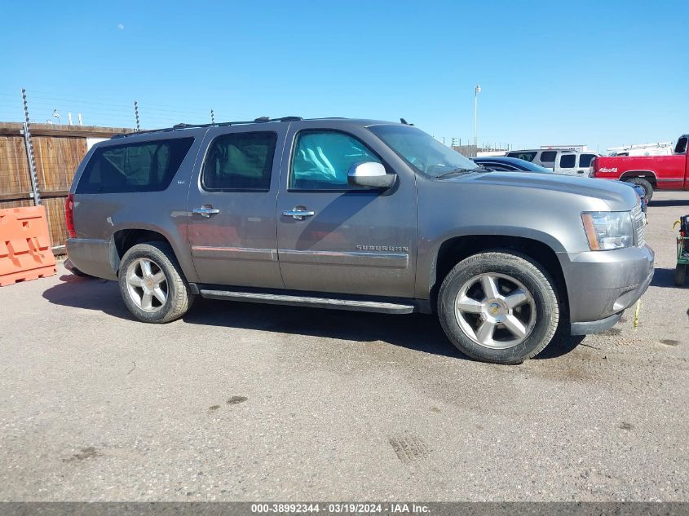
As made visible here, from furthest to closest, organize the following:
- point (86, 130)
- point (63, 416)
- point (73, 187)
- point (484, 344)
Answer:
point (86, 130), point (73, 187), point (484, 344), point (63, 416)

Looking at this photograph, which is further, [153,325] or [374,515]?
[153,325]

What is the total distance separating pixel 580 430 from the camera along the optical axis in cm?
302

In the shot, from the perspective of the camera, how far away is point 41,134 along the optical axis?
9.64 m

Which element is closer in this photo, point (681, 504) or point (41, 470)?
point (681, 504)

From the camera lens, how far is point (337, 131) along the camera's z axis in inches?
177

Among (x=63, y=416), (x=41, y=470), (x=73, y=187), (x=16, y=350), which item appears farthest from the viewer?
(x=73, y=187)

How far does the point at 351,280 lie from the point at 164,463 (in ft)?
6.70

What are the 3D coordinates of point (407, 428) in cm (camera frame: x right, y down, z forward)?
(36, 97, 310)

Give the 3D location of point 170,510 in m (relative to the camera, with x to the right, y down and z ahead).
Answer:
(-0.77, 1.12, 2.42)

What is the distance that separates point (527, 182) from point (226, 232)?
8.28 ft

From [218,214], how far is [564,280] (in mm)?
2883

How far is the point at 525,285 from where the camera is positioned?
3.85 metres

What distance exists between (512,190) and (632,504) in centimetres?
215

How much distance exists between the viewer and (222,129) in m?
5.05

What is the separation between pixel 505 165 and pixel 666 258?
10.8 feet

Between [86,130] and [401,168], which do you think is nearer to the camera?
[401,168]

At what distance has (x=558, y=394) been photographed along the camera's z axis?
3.46 meters

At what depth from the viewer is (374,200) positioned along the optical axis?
419 cm

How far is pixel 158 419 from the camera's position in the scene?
3301mm

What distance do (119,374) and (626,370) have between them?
3.64 metres

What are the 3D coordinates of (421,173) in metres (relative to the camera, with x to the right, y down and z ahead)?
(0.59, -0.65, 4.18)

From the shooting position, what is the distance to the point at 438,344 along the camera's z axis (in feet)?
14.6
